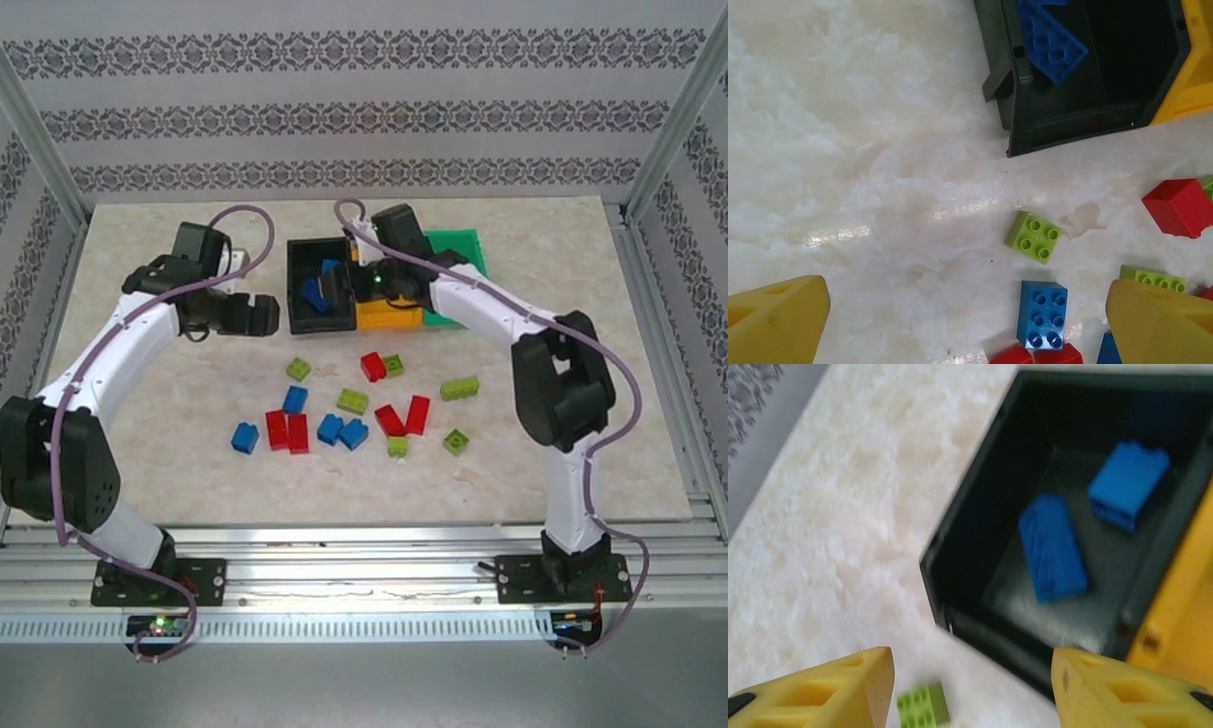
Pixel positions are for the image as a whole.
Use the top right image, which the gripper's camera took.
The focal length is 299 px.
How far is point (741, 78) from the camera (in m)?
0.219
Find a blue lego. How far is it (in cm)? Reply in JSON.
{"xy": [1042, 314], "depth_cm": 23.0}
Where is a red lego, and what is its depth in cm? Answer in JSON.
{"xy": [1180, 206], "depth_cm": 23.9}
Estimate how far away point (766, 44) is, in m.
0.223
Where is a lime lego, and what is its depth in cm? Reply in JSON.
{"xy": [1033, 236], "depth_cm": 23.1}
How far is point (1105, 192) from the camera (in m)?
0.264
